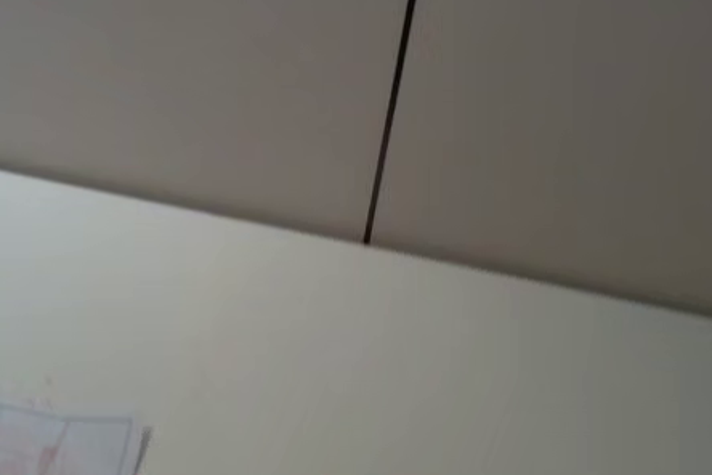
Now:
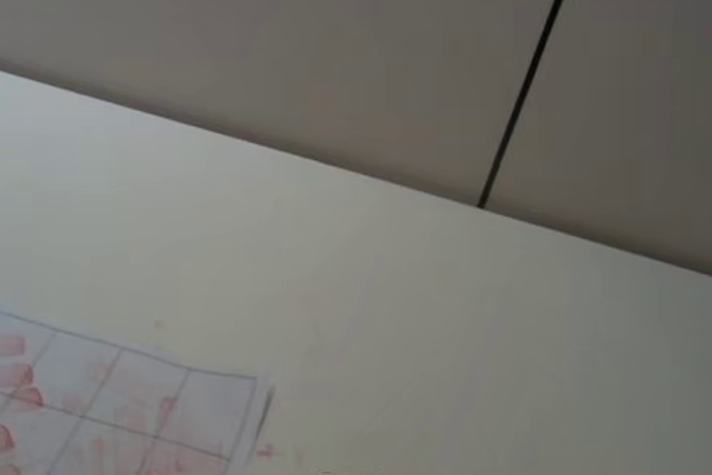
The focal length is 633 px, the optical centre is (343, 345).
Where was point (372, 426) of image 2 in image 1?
[247, 452]
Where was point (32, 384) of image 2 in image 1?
out of view
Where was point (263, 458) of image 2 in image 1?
out of view
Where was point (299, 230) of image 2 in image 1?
[175, 276]
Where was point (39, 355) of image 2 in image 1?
out of view
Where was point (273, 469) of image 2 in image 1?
out of view
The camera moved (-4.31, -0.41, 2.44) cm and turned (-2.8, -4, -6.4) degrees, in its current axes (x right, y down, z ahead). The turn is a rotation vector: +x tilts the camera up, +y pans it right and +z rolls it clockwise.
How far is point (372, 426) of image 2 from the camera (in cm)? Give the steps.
Match in image 1: (247, 452)
Lens distortion: small
With the camera's turn undone = (247, 452) rotated by (2.8, 4, 6.4) degrees = (283, 411)
Shift in x = 283 - 372 = -89 px
Pixels from centre = 283 - 343 = -60 px
Depth = (focal length * move right - pixels from centre * move ahead) / shift = (633 * (-4.31) - (-60) * 2.44) / (-89) = (-2728.23 - (-146.4)) / (-89) = -2581.83 / (-89) = 29.0 cm
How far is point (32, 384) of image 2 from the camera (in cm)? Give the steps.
Match in image 1: out of view, so can't triangulate
Estimated depth ~ 27.2 cm
